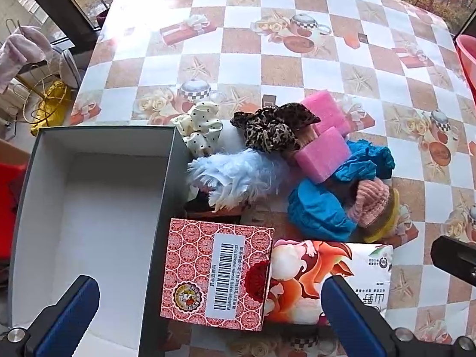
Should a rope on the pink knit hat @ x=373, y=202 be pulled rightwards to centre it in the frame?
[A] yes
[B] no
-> [B]
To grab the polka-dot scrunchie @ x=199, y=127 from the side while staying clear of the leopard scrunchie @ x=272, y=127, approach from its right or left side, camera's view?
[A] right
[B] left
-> [B]
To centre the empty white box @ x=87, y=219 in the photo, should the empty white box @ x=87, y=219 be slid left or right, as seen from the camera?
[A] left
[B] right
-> [B]
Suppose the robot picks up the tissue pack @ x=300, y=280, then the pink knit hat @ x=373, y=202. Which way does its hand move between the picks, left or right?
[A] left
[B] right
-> [B]
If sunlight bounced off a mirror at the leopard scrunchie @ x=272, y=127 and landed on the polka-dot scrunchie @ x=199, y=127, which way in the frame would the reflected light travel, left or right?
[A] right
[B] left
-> [B]
